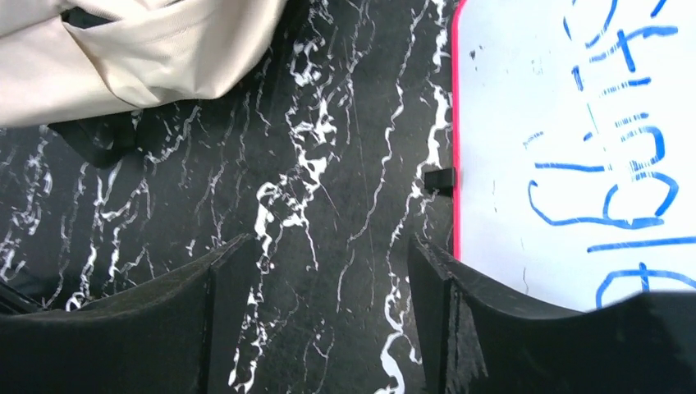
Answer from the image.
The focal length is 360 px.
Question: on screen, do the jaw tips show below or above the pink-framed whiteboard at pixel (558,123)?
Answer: below

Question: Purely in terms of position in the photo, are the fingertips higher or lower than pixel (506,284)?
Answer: higher

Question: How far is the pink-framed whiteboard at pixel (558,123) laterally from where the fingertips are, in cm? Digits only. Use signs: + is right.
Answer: 11.1

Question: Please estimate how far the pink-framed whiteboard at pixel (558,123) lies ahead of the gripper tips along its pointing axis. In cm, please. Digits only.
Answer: 5.6

